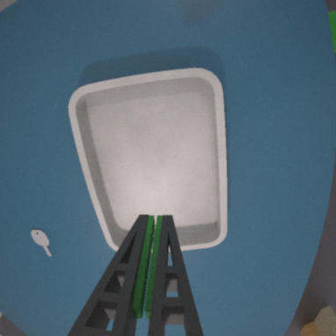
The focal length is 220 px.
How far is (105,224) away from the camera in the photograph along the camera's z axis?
196mm

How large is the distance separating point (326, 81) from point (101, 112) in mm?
209

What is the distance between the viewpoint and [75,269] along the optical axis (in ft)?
0.841

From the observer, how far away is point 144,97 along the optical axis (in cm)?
16.9

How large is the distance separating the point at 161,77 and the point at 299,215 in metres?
0.208

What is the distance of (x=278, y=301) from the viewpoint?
28.6cm

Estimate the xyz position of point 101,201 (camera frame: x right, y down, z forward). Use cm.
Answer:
(-6.1, 3.1, 19.2)

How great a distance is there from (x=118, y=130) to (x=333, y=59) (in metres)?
0.214

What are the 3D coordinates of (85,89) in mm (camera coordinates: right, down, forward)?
(-63, -58, 149)

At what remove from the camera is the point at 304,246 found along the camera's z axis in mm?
234

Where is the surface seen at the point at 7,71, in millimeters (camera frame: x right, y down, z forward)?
(-161, -93, 161)

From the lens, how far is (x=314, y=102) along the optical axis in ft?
0.543

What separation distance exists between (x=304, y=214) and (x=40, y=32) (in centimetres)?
33.4

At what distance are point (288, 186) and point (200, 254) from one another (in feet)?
0.407

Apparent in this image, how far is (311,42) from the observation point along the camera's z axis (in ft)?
0.471

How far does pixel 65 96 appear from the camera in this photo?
0.563 ft

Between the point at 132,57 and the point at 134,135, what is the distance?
6.6 cm

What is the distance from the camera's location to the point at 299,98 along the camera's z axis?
0.542 feet

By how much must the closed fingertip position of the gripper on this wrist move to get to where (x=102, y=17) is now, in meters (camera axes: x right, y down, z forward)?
(-0.052, -0.144, 0.059)
